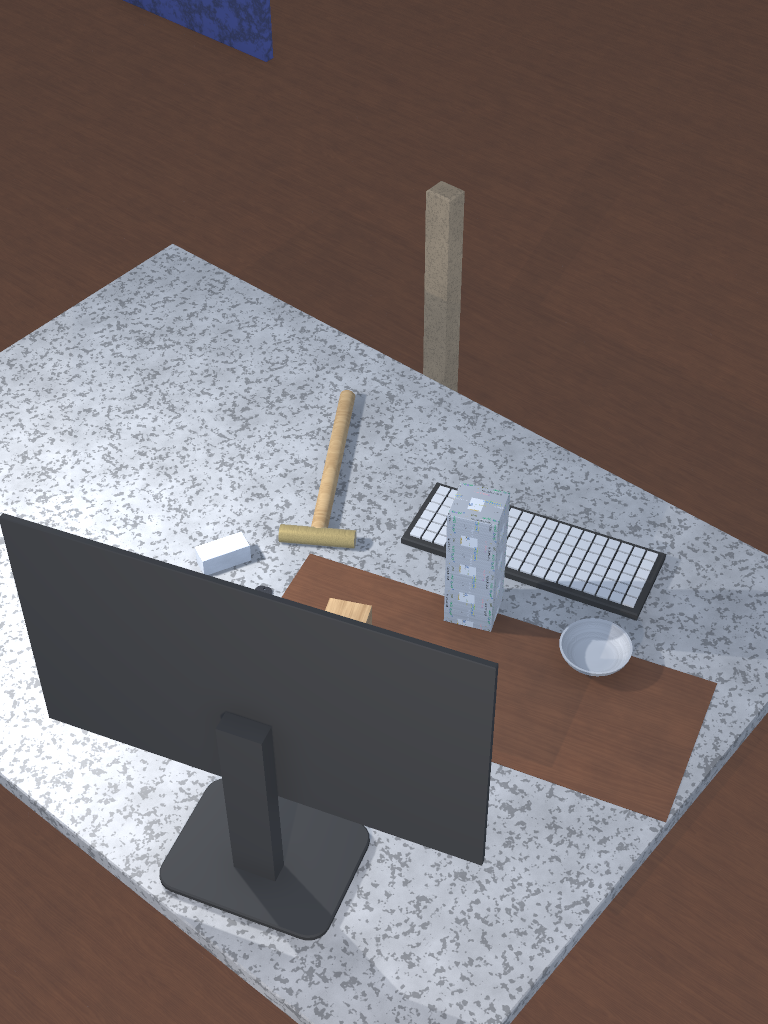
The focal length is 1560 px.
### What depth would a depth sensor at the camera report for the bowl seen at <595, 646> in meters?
Depth: 2.12 m.

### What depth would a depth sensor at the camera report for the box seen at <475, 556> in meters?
Depth: 2.05 m.

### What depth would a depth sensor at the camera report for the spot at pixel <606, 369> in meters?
Depth: 3.92 m.

